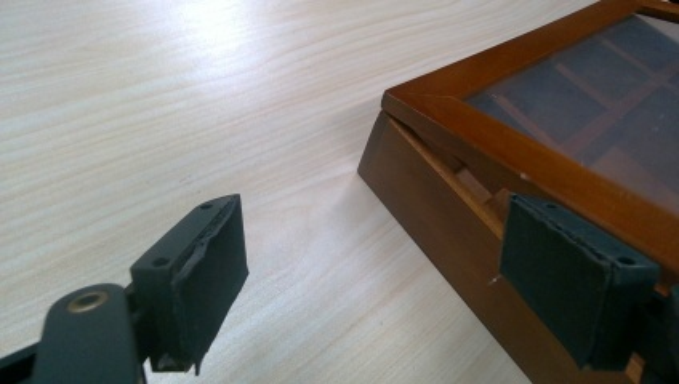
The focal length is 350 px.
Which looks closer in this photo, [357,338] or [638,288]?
[638,288]

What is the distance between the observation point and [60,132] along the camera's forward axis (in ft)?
0.612

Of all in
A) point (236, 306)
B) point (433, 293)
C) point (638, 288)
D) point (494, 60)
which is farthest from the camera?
point (494, 60)

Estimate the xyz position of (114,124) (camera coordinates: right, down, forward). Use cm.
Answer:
(-12.7, -3.9, 19.5)

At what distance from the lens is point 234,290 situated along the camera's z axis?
0.085 metres

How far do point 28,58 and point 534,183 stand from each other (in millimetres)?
281

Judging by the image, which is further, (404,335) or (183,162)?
(183,162)

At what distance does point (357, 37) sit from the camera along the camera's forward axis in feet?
0.912

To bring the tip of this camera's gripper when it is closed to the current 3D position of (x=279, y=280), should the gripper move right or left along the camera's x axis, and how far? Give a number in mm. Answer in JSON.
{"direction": "left", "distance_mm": 39}

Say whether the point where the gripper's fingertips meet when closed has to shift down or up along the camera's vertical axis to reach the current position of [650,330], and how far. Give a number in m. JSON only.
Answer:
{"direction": "down", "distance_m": 0.017}

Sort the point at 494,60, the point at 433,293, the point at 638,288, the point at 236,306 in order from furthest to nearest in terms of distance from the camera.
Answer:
the point at 494,60 > the point at 433,293 > the point at 236,306 > the point at 638,288

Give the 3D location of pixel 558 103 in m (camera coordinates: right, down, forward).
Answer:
(0.121, -0.049, 0.191)

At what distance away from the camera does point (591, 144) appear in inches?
6.96

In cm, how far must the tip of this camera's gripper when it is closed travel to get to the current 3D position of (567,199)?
6.9

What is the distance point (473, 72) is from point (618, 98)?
9.4 cm

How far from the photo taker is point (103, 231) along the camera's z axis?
0.536 feet

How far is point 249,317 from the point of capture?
156mm

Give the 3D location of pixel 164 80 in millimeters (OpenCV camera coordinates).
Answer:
(-111, -71, 218)

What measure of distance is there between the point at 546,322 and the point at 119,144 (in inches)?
8.20

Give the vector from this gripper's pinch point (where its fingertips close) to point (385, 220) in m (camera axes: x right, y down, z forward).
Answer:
(0.016, 0.008, 0.082)

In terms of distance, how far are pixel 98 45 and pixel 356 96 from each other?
0.171 m

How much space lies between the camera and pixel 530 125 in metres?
0.176

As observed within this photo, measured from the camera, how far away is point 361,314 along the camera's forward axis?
166 millimetres

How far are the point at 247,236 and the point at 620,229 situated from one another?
15.2 centimetres

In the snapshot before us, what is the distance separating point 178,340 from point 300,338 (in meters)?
0.100

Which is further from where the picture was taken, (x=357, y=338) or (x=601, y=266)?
(x=357, y=338)

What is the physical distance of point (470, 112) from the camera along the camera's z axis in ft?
0.528
